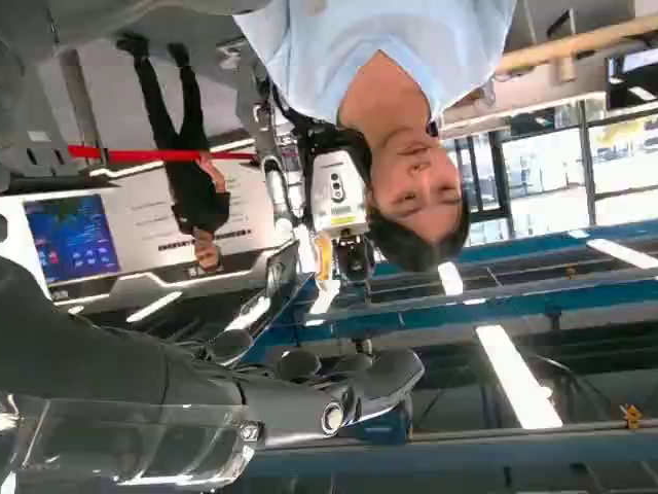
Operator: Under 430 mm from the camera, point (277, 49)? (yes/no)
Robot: No.
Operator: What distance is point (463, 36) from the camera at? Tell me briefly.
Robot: From the lens, point (463, 36) is about 699 mm away.
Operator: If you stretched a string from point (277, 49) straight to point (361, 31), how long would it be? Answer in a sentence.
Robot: In the real scene, point (277, 49) and point (361, 31) are separated by 147 mm, point to point.
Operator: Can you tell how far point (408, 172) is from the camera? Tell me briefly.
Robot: Point (408, 172) has a depth from the camera of 707 mm.
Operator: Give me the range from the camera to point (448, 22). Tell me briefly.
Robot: The z-distance from the camera to point (448, 22) is 688 mm.
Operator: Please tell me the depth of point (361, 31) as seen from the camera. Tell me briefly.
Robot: The photo places point (361, 31) at a depth of 707 mm.
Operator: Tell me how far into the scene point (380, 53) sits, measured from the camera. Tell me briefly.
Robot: The camera sees point (380, 53) at a depth of 714 mm.
